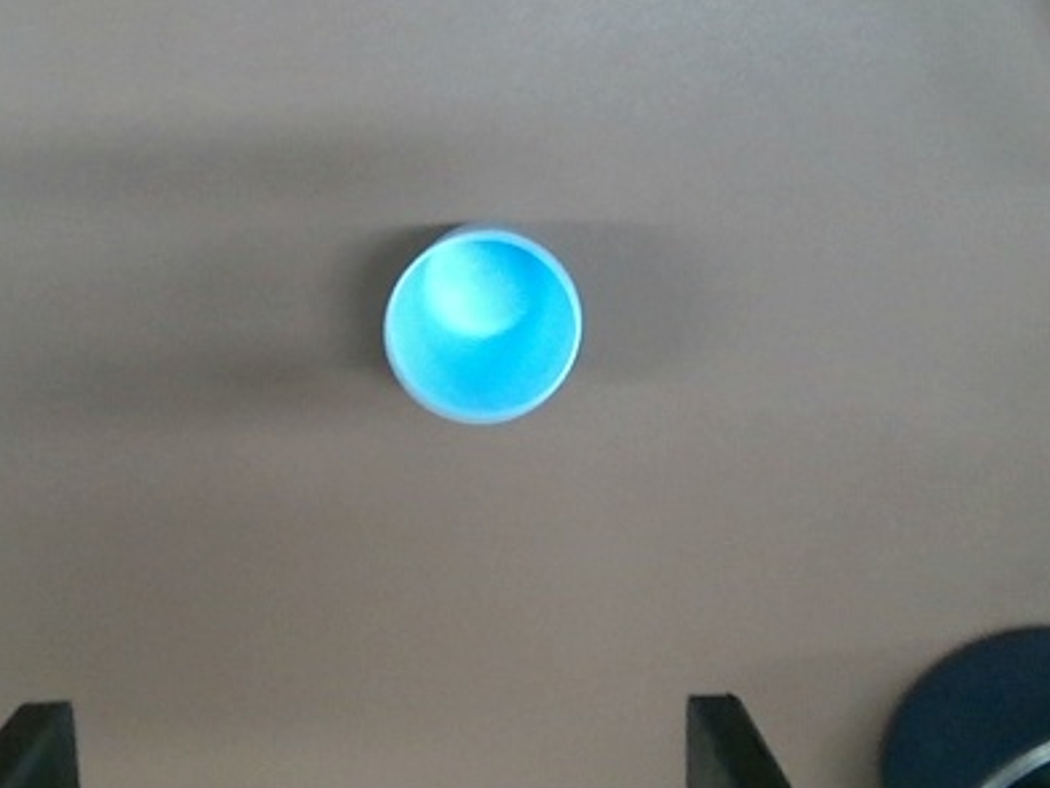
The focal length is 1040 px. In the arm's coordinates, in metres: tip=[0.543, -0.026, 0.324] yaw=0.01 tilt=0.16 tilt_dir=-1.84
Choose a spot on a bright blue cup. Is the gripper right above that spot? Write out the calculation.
Bright blue cup: pixel (486, 317)
Spot straight below the gripper: (453, 276)
Gap right in the image ~ 0.015 m
Gap up in the image ~ -0.019 m
Image right, in the arm's axes = (cos(yaw), sin(yaw)) = (cos(0.01), sin(0.01)) = (1.000, 0.010)
Image up, in the arm's axes = (-sin(yaw), cos(yaw)) = (-0.010, 1.000)
Move = gap right * image right + gap up * image up = 0.015 * (1.000, 0.010) + (-0.019) * (-0.010, 1.000) = (0.015, -0.019) m
Target = tip + move = (0.543, -0.026) + (0.015, -0.019) = (0.558, -0.045) m
Distance to move = sqrt(0.015**2 + (-0.019)**2) = 0.024 m
Lined up (within 0.02 m)? 0.024 >= 0.02, so no
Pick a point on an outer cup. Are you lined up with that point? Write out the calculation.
Outer cup: pixel (1040, 751)
Spot straight below the gripper: (453, 276)
Gap right in the image ~ 0.263 m
Gap up in the image ~ -0.206 m
Image right, in the arm's axes = (cos(yaw), sin(yaw)) = (cos(0.01), sin(0.01)) = (1.000, 0.010)
Image up, in the arm's axes = (-sin(yaw), cos(yaw)) = (-0.010, 1.000)
Move = gap right * image right + gap up * image up = 0.263 * (1.000, 0.010) + (-0.206) * (-0.010, 1.000) = (0.265, -0.203) m
Target = tip + move = (0.543, -0.026) + (0.265, -0.203) = (0.808, -0.229) m
Distance to move = sqrt(0.265**2 + (-0.203)**2) = 0.334 m
Lined up (within 0.02 m)? 0.334 >= 0.02, so no
